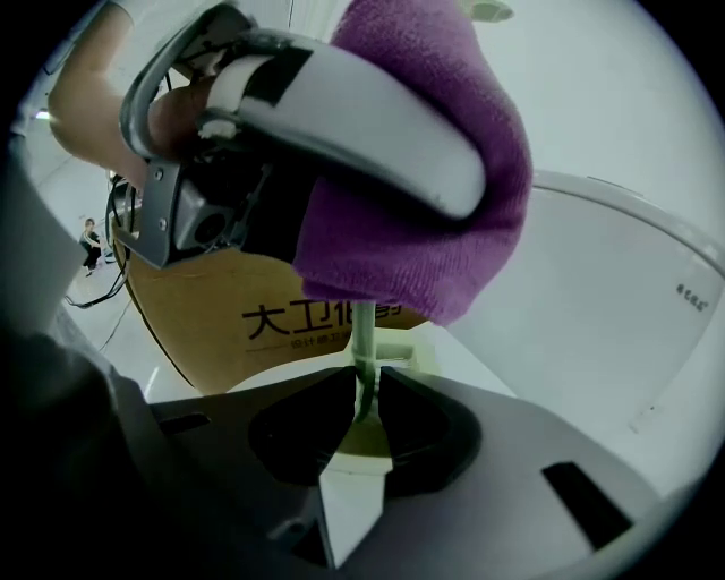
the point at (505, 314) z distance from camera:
8.9 inches
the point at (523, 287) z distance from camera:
7.7 inches
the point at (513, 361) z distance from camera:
8.2 inches
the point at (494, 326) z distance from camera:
9.7 inches
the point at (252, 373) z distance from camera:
12.4 inches
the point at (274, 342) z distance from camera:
12.3 inches
